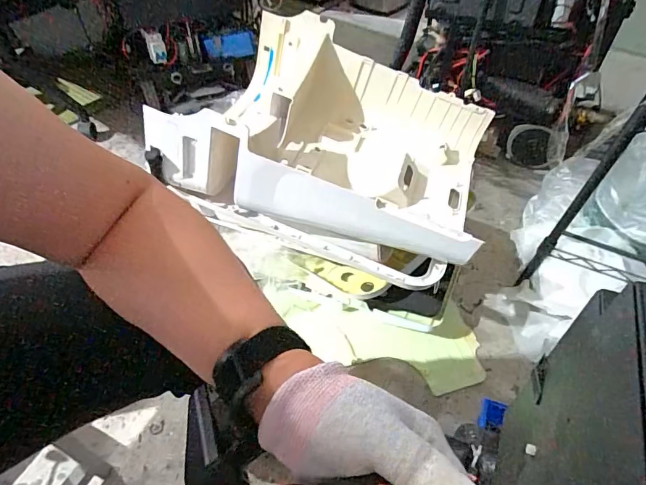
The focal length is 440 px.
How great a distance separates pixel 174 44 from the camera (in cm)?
139.4

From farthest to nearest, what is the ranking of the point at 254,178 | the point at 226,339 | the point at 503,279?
the point at 503,279 > the point at 254,178 > the point at 226,339

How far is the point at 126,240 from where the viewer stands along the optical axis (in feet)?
0.988

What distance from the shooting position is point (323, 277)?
941 millimetres

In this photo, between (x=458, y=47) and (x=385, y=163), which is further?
(x=458, y=47)

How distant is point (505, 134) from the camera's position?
1261 millimetres

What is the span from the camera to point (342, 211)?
707mm

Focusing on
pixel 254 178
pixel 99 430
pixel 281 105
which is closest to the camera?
pixel 254 178

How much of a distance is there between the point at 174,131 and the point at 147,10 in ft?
2.871

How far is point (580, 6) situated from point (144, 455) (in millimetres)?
1309

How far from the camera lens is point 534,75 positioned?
3.698 ft

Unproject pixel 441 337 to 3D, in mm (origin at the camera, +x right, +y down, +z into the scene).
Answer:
(255, 205, 929)

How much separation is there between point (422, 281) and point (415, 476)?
579 mm

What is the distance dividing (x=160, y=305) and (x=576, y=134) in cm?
129.5

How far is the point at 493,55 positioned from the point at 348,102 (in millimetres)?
458

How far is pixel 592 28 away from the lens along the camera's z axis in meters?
1.005

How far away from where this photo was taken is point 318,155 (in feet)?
3.079

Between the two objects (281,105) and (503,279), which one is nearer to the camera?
(281,105)

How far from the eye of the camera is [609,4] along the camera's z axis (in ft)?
3.152

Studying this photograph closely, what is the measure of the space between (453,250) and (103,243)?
52.9cm

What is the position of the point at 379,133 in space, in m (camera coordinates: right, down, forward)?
(0.130, -0.251, 1.008)

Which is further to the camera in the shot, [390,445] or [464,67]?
[464,67]

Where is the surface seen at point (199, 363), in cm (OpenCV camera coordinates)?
(-8.0, 7.9, 28.3)
